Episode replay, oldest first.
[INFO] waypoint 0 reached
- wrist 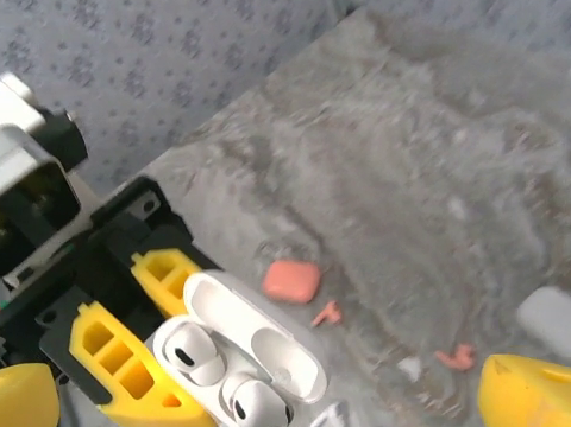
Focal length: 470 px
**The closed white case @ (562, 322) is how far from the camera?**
14.7 in

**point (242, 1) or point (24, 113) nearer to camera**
point (24, 113)

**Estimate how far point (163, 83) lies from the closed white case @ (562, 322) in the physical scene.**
25.7 in

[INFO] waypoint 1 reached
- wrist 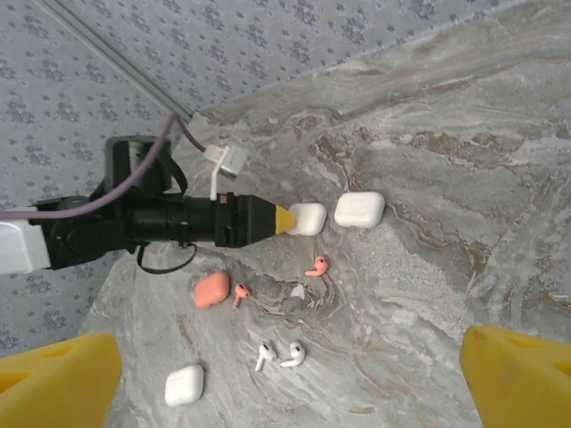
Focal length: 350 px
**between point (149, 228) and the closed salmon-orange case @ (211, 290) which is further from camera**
the closed salmon-orange case @ (211, 290)

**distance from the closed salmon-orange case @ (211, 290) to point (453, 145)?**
14.2 in

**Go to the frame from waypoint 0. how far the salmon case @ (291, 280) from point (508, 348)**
8.1 in

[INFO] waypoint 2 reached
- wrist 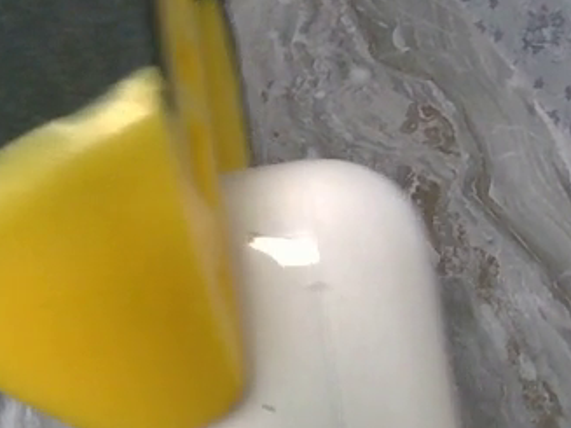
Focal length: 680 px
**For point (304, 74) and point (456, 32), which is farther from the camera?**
point (456, 32)

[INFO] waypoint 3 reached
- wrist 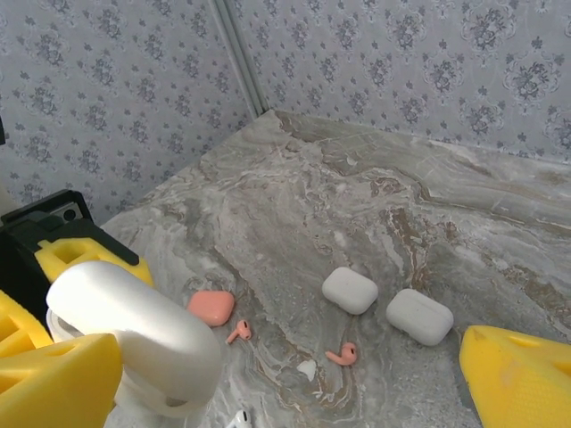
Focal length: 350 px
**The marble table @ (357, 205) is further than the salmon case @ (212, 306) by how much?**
3.5 in

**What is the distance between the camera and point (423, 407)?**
11.6 in

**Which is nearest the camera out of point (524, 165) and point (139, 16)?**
point (524, 165)

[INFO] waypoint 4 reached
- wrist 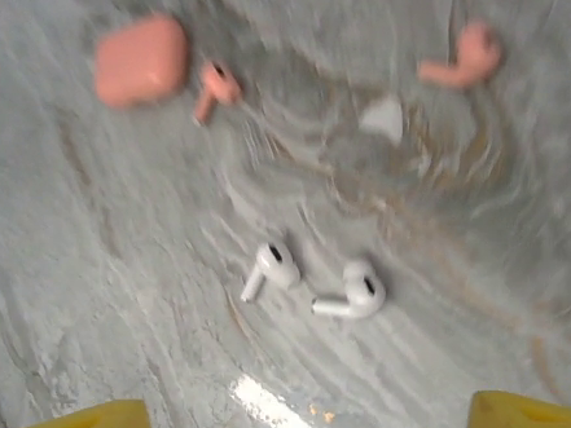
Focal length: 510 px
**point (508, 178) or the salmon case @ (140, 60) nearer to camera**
point (508, 178)

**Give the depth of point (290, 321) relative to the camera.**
8.8 in

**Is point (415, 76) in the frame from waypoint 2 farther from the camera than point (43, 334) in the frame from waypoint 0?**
yes

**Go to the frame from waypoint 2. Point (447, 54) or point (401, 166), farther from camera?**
point (447, 54)

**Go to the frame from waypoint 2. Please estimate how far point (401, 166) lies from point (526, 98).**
7.0 in

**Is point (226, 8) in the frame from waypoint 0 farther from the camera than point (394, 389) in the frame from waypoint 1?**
yes

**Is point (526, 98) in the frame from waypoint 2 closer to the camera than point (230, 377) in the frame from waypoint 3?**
no

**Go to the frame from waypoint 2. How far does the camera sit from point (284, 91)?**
19.2 in

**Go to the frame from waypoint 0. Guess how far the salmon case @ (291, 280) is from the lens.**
19.1 in

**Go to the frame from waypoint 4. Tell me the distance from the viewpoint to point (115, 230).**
11.4 in

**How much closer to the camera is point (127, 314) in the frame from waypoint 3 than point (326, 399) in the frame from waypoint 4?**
4.4 in

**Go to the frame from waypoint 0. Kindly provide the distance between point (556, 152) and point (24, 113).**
20.0 in

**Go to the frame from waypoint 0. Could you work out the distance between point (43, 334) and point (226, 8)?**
28.1 in

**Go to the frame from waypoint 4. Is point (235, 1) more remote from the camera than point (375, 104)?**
yes

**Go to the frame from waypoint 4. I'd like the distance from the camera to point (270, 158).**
9.6 in

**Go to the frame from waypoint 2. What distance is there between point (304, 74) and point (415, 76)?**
4.0 in

